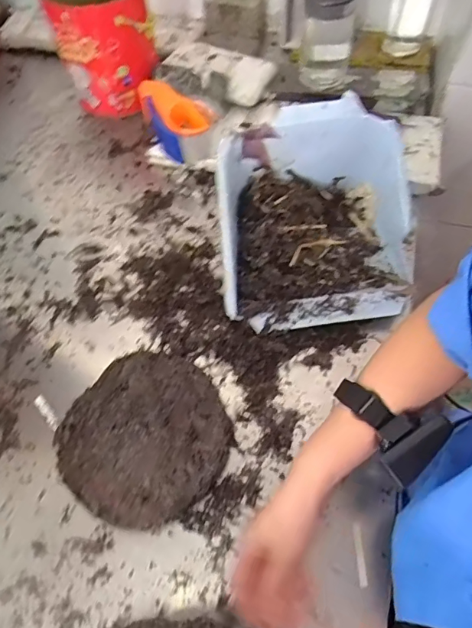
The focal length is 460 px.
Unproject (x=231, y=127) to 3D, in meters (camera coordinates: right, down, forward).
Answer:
(-0.008, -0.329, 0.814)

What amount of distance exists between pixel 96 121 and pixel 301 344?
2.055 feet

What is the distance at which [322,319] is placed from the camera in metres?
0.60

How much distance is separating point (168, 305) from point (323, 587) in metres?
0.38

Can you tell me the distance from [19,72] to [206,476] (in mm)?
1003

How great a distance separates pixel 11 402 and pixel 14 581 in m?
0.21

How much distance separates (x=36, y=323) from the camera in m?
0.64

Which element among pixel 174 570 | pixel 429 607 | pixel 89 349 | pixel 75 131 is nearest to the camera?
pixel 429 607

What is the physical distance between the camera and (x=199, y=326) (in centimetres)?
62.3

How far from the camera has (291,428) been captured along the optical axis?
544mm

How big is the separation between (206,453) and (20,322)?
0.32m

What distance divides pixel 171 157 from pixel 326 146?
0.26m

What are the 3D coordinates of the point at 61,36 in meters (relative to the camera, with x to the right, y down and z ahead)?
(-0.290, -0.463, 0.768)

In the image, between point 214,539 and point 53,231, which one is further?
point 53,231

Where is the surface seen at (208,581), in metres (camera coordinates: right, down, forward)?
(-0.028, 0.273, 0.467)

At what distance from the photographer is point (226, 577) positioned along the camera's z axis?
46.8 cm

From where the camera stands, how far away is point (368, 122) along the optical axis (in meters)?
0.64

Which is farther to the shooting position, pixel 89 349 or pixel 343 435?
pixel 89 349

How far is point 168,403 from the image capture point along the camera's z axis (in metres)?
0.54

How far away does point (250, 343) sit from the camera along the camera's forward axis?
59.4 centimetres

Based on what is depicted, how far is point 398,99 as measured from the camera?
0.82 m

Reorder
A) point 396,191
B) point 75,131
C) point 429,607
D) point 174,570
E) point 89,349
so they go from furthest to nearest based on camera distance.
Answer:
1. point 75,131
2. point 396,191
3. point 89,349
4. point 174,570
5. point 429,607
